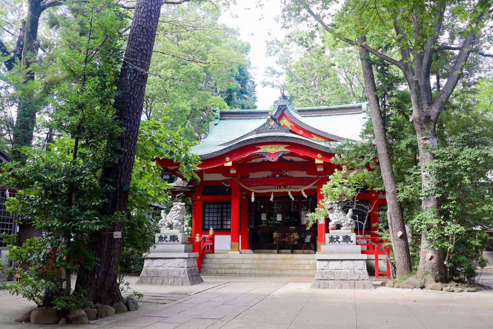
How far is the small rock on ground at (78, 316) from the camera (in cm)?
510.5
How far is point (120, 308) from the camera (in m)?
5.996
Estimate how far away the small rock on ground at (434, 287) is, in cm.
858.6
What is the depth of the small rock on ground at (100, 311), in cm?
555.9
